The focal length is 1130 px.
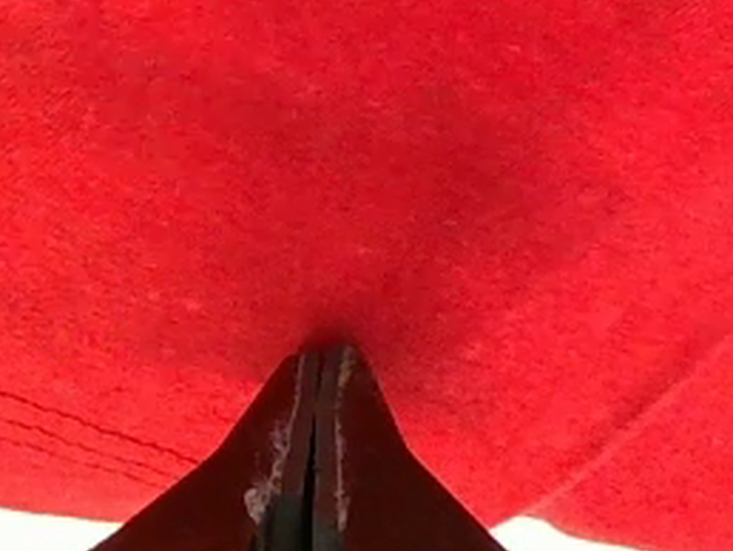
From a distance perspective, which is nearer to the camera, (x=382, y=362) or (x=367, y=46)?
(x=367, y=46)

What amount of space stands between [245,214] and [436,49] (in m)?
0.031

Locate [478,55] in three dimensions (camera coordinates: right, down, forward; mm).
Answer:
(12, -24, 120)

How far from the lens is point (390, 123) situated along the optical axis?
12.5 centimetres

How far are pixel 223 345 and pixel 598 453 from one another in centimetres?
5.5

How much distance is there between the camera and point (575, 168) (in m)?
0.129

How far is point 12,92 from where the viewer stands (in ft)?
0.393

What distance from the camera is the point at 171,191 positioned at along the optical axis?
13.0 cm

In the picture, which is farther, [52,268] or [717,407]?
[717,407]

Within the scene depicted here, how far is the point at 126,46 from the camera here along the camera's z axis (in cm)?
11.7

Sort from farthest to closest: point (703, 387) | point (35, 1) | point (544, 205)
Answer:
point (703, 387) > point (544, 205) > point (35, 1)

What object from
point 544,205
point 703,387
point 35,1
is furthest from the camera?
point 703,387

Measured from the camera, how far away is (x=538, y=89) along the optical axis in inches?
4.82

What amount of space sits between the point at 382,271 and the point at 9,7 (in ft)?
0.177

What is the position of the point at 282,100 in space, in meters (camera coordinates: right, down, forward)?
(-0.009, -0.019, 0.123)

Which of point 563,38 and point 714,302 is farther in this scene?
point 714,302

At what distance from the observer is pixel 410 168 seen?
13.0 cm

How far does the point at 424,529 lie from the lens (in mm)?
88

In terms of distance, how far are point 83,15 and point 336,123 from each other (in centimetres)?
3.0

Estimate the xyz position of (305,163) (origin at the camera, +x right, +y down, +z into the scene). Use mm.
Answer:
(-7, -13, 129)

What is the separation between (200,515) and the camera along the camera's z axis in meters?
0.092

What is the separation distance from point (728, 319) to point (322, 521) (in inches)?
2.95

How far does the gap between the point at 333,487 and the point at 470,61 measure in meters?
0.049
